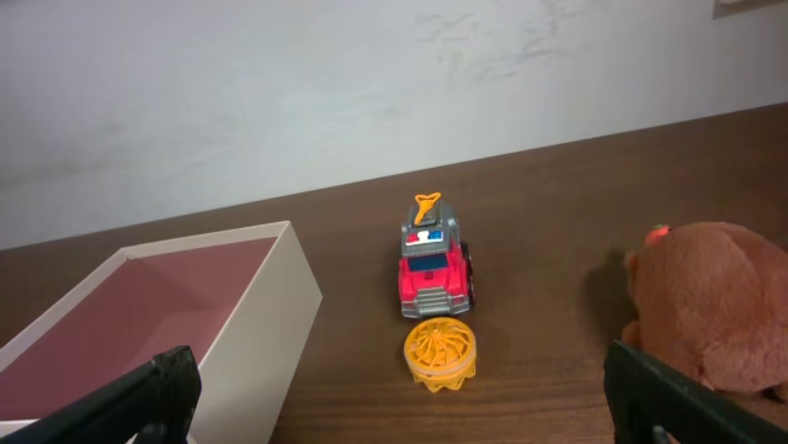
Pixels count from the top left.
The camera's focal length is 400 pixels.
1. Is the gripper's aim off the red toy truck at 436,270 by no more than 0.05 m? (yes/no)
No
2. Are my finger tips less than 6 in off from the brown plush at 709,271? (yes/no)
No
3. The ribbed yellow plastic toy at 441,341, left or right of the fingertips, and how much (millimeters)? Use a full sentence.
To line the gripper up with the ribbed yellow plastic toy at 441,341, it needs to move 35 mm to the right.
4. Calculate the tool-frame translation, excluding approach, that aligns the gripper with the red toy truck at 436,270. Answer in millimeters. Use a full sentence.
The sideways and vertical offset from the gripper's axis to the red toy truck at 436,270 is 36 mm to the right and 101 mm down.
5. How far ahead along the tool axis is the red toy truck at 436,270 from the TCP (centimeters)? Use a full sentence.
Moving straight along its axis, the tool tip reaches the level of the red toy truck at 436,270 after 21 cm.
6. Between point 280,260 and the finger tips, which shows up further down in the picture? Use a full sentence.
In the picture, the finger tips appear further down.
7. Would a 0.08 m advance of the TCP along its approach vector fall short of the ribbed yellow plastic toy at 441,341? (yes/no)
Yes
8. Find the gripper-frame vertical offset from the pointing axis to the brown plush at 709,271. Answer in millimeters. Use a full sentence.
In the tool frame, the vertical correction needed to align with the brown plush at 709,271 is 43 mm down.
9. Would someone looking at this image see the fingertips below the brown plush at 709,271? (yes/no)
Yes.
